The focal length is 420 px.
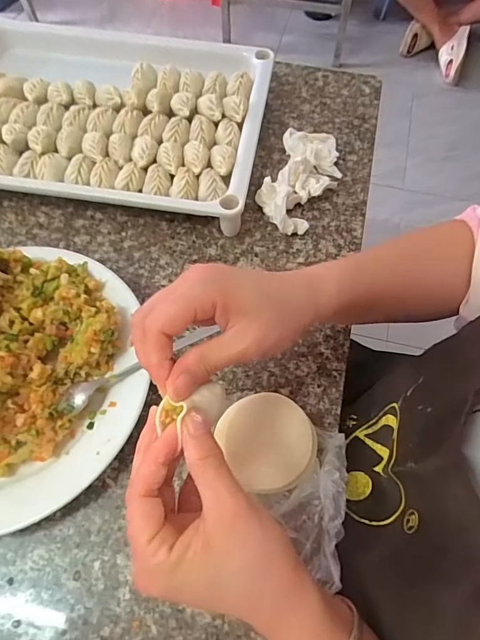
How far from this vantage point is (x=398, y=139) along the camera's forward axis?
4.876ft

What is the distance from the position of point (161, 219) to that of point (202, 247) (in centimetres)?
5.8

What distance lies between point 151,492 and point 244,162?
0.339m

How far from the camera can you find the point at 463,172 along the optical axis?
1.447 metres

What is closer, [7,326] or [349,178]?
[7,326]

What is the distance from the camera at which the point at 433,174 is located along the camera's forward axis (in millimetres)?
1451

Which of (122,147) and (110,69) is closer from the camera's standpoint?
(122,147)

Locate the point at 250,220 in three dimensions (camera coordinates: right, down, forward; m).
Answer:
(0.013, -0.109, 0.456)

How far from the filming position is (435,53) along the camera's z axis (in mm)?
1706

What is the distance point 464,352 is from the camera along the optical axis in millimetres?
281

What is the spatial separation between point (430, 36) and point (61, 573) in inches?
82.20

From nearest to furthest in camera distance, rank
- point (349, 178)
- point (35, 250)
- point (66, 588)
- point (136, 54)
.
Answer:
point (66, 588)
point (35, 250)
point (349, 178)
point (136, 54)

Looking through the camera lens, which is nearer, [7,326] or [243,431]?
[243,431]

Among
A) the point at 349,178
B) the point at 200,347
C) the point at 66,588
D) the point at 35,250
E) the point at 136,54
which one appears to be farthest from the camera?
the point at 136,54

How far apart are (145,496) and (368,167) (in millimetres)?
431

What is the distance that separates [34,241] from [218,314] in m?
0.298

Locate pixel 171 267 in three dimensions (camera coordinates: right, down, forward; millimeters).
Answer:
(-69, -54, 428)

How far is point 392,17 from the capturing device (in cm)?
185.1

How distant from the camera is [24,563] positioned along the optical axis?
0.315m

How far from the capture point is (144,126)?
464 mm

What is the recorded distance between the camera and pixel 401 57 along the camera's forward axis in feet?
5.402

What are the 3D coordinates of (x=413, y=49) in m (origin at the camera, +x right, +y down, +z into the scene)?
(0.712, -1.106, 1.685)

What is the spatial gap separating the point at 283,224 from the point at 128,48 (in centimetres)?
32.2
